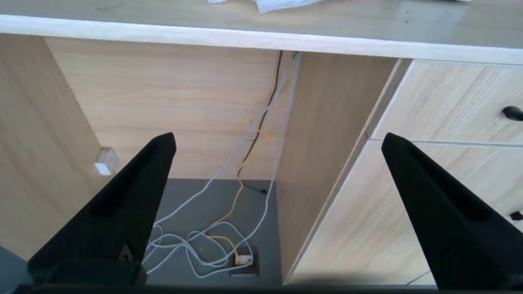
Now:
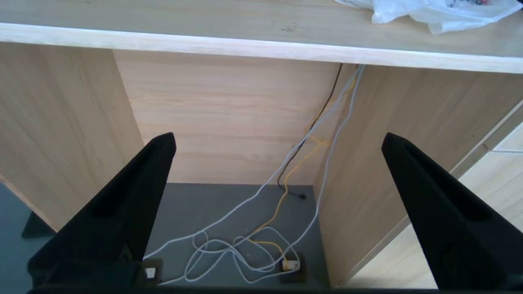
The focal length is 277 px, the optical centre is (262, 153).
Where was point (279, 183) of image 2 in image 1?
[236, 177]
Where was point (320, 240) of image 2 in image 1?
[277, 235]
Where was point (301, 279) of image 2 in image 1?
[253, 274]
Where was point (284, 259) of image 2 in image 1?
[236, 253]
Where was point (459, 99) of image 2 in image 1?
[354, 85]
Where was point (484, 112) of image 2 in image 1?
[365, 98]
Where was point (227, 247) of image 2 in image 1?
[180, 241]
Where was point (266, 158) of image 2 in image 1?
[223, 152]
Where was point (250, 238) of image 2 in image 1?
[205, 232]
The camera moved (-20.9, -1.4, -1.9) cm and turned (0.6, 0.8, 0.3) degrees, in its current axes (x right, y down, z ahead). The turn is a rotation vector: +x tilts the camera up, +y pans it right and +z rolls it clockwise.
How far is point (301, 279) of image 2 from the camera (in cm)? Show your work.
Match in image 1: (253, 274)
Lens distortion: small
Without the rotation = (253, 274) rotated by (-0.6, -0.8, -0.3) degrees = (250, 278)
Disparity in x = 250 - 301 = -51 px
Pixels from centre = 250 - 262 = -12 px
Depth = (focal length × move right - pixels from centre × move ahead) / disparity = (277 × (-20.9) - (-12) × (-1.9)) / (-51) = (-5789.3 - 22.8) / (-51) = -5812.1 / (-51) = 114.0 cm
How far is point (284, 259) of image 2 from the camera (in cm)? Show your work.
Match in image 1: (236, 253)
Lens distortion: small
Without the rotation = (236, 253) rotated by (-0.6, -0.8, -0.3) degrees = (233, 257)
Disparity in x = 233 - 284 = -51 px
Pixels from centre = 233 - 262 = -29 px
Depth = (focal length × move right - pixels from centre × move ahead) / disparity = (277 × (-20.9) - (-29) × (-1.9)) / (-51) = (-5789.3 - 55.1) / (-51) = -5844.4 / (-51) = 114.6 cm
